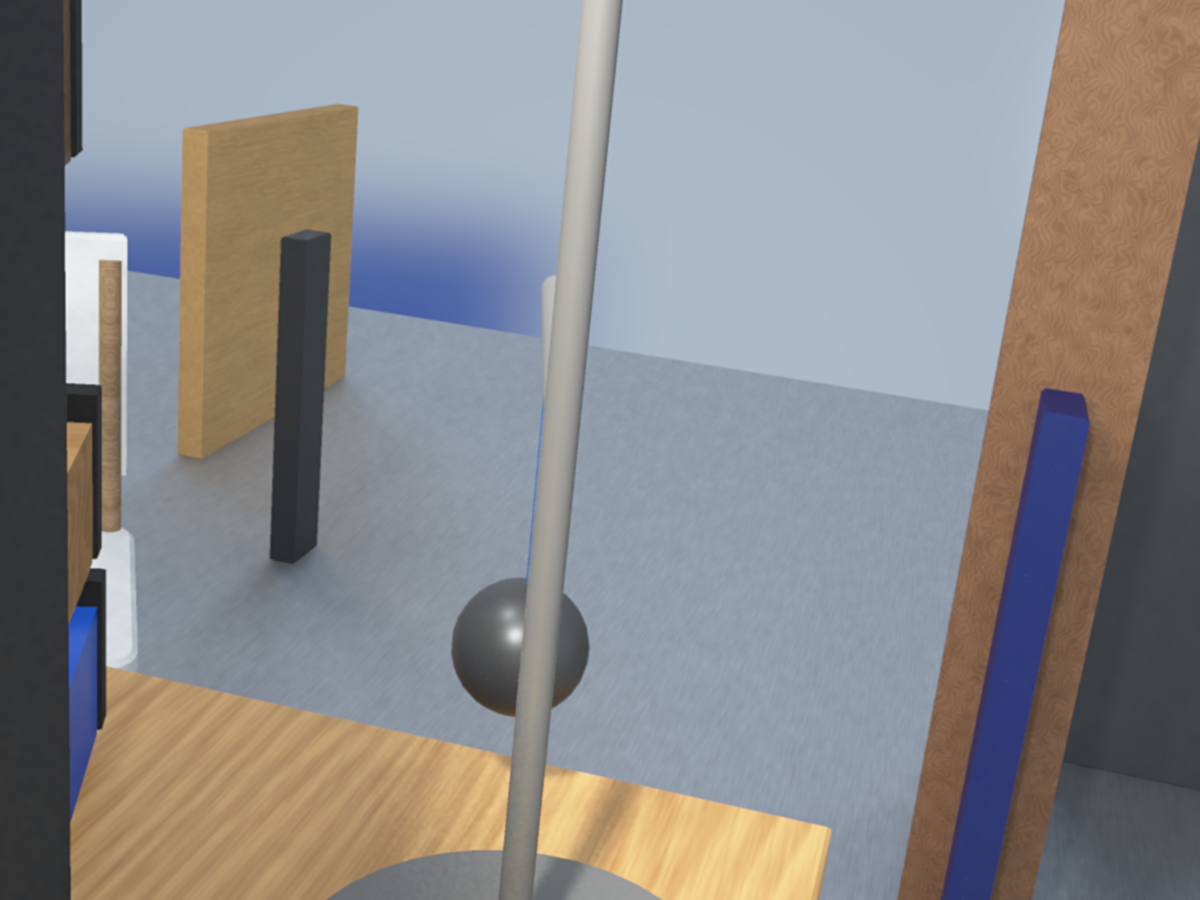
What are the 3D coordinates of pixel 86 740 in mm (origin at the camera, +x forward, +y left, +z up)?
(603, 203, -115)

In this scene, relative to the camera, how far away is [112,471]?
1970 millimetres

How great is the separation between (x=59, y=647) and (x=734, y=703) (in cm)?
236.2

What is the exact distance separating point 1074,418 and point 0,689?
126.3 cm

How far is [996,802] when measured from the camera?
5.194ft

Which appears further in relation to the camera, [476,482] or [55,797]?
[476,482]

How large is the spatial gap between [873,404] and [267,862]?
4.285 m

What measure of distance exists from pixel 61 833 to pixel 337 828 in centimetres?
17.5

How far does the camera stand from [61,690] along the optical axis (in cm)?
42.8

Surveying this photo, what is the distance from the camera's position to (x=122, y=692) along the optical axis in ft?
2.261

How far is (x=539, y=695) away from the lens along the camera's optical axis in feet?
1.535

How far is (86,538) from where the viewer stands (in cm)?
57.9

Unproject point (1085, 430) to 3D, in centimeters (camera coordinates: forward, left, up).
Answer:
(145.5, -46.4, 1.9)

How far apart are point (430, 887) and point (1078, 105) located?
1168 mm

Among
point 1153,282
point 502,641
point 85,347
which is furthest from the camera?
point 85,347

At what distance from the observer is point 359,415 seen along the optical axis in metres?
4.102

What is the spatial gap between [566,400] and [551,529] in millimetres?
40

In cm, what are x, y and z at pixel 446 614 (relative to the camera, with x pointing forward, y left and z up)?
(295.2, 29.8, -31.9)

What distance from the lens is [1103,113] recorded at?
1467 mm

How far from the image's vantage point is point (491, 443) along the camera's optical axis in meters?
3.987

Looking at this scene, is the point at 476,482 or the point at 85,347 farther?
the point at 476,482

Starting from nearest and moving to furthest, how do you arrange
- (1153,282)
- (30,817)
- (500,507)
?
1. (30,817)
2. (1153,282)
3. (500,507)

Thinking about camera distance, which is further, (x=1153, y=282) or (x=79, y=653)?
(x=1153, y=282)
